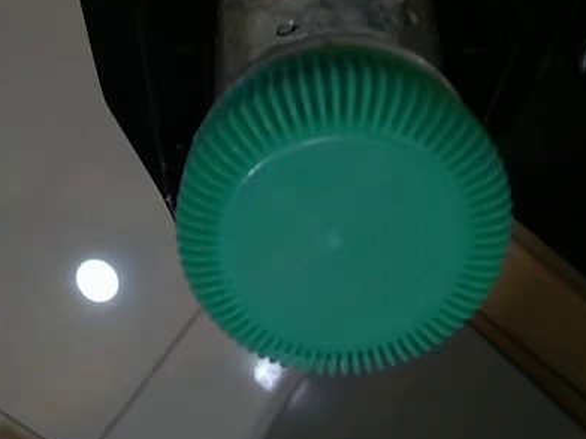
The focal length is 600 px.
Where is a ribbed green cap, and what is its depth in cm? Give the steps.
Position in the image: (346, 211)
Endpoints: (207, 309), (471, 116)
Size in pixels = sqrt((471 - 207)**2 + (309 - 116)**2) = 327 px
Actual size ~ 3.4 cm
Depth = focal length * actual size / size in pixels = 600 * 3.4 / 327 = 6.2 cm
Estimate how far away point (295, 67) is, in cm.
6.3
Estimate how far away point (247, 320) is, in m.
0.067
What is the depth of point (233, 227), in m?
0.063
